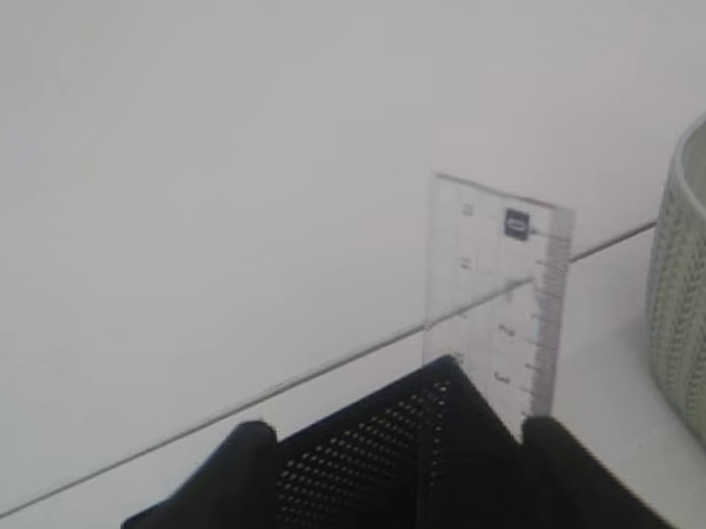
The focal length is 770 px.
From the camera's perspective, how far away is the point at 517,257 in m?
0.134

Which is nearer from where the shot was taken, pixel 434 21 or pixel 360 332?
pixel 360 332

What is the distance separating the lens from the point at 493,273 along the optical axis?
13.9 cm

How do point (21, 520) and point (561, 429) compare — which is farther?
point (21, 520)

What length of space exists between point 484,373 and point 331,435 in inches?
1.28

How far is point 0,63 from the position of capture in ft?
1.369

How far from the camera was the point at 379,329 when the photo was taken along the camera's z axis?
0.293m

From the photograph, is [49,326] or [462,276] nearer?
[462,276]

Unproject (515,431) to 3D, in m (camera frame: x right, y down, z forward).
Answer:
(0.031, 0.032, 0.145)

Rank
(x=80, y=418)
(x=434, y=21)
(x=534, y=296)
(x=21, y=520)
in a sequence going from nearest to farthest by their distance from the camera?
(x=534, y=296)
(x=21, y=520)
(x=80, y=418)
(x=434, y=21)

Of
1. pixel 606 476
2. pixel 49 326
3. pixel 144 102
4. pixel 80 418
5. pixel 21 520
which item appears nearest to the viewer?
pixel 606 476

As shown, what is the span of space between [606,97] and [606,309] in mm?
141

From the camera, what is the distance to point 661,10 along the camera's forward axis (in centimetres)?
44.3

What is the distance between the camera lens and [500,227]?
0.443ft

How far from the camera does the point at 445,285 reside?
0.148 m

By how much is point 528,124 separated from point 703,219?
17.7 centimetres

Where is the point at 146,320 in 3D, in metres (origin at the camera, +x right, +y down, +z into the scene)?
(-0.079, 0.021, 0.300)

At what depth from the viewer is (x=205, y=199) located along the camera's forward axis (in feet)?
1.131

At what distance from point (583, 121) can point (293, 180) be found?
0.147 m

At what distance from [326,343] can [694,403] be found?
5.07 inches

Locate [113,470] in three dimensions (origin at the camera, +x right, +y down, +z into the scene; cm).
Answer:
(-7.9, 6.8, 25.8)

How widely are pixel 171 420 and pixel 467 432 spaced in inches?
5.76

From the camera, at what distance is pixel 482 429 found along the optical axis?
0.491ft
